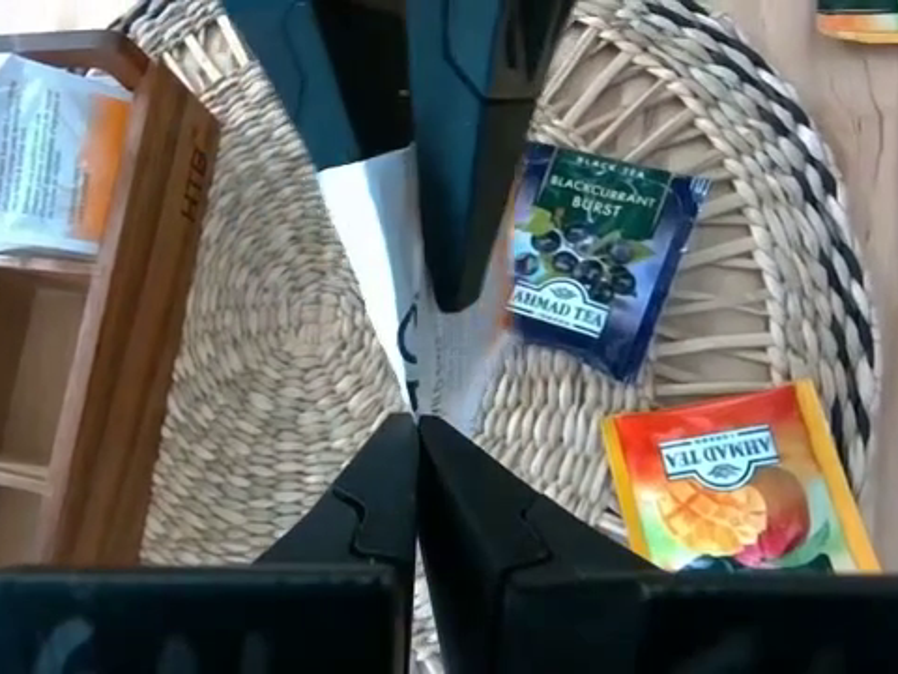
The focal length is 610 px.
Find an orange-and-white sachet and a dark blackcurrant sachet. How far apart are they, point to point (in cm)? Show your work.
Orange-and-white sachet: pixel (2, 152), depth ≈ 20.8 cm
Dark blackcurrant sachet: pixel (601, 253), depth ≈ 20.7 cm
Offset across the image ≈ 20.9 cm
Depth offset = 20.8 - 20.7 = 0.1 cm
Straight-line distance = √(offset across the image² + depth offset²) = √(20.9² + 0.1²) = 20.9 cm
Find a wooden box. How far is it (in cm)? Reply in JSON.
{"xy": [10, 375], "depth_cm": 25.4}
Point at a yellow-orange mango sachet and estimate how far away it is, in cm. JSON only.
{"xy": [721, 476], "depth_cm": 18.4}
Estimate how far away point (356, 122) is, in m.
0.10
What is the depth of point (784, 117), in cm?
20.5
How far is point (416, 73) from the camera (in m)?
0.09
